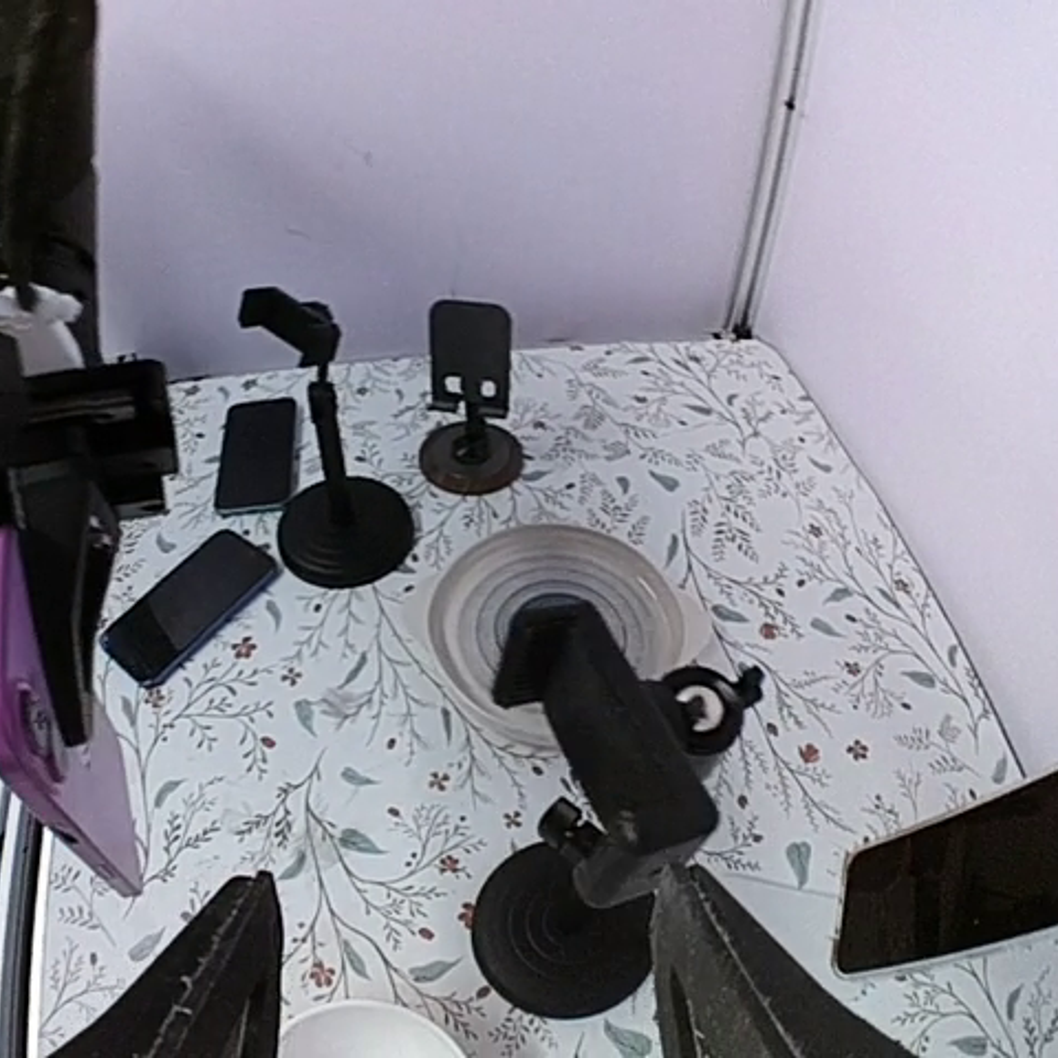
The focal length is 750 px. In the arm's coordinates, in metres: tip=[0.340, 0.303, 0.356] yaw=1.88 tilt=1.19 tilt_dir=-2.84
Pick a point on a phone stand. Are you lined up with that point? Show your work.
Phone stand: pixel (563, 926)
Where the gripper would land if lowered straight down: (468, 1047)
Error right in the image: about 0.055 m
Error up in the image: about 0.068 m
Image right, in the arm's axes = (cos(yaw), sin(yaw)) = (cos(1.88), sin(1.88)) = (-0.304, 0.953)
Image up, in the arm's axes = (-sin(yaw), cos(yaw)) = (-0.953, -0.304)
Move = error right * image right + error up * image up = 0.055 * (-0.304, 0.953) + 0.068 * (-0.953, -0.304) = (-0.082, 0.032) m
Target = tip + move = (0.340, 0.303) + (-0.082, 0.032) = (0.258, 0.335) m
Length of the move = sqrt((-0.082)^2 + 0.032^2) = 0.088 m
Lined up (within 0.02 m)? 0.088 >= 0.02, so no
